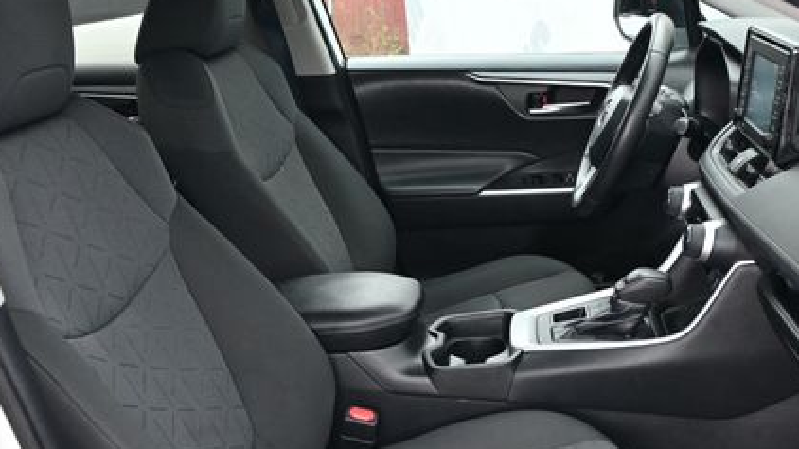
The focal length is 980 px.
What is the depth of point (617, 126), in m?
1.669
